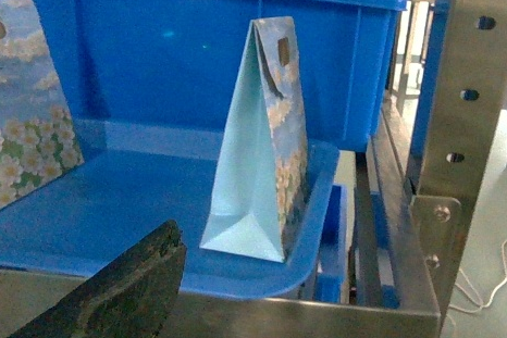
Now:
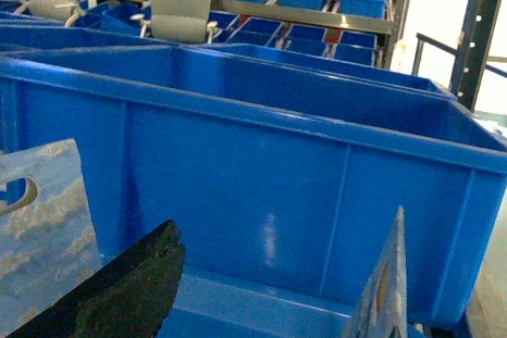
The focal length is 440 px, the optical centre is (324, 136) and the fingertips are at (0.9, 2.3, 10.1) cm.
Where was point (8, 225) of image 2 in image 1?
out of view
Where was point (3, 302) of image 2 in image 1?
out of view
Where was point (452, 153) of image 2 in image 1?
out of view
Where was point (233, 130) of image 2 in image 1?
out of view
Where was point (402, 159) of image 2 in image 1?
[305, 7]
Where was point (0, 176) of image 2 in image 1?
out of view
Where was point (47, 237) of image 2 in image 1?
[19, 69]
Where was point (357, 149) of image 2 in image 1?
[267, 1]
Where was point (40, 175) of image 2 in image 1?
[7, 18]
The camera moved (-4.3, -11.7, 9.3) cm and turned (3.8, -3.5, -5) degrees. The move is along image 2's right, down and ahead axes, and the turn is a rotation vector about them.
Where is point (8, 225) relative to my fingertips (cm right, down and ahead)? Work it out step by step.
Same point in image 1: out of view, so can't triangulate
Estimated depth ≈ 25.4 cm
Right of the camera ≈ -18.4 cm
Down from the camera ≈ 5.2 cm
From the fingertips = (right, down, depth) - fingertips = (-18.4, 5.2, 25.4) - (0.9, 2.3, 10.1) = (-19.3, 2.9, 15.3) cm
Would closing now pinch that exact spot? no
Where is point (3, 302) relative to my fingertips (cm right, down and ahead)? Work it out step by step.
Same point in image 1: out of view, so can't triangulate
Estimated depth ≈ 25.0 cm
Right of the camera ≈ -18.4 cm
Down from the camera ≈ 9.6 cm
From the fingertips = (right, down, depth) - fingertips = (-18.4, 9.6, 25.0) - (0.9, 2.3, 10.1) = (-19.3, 7.3, 14.9) cm
Would closing now pinch that exact spot? no
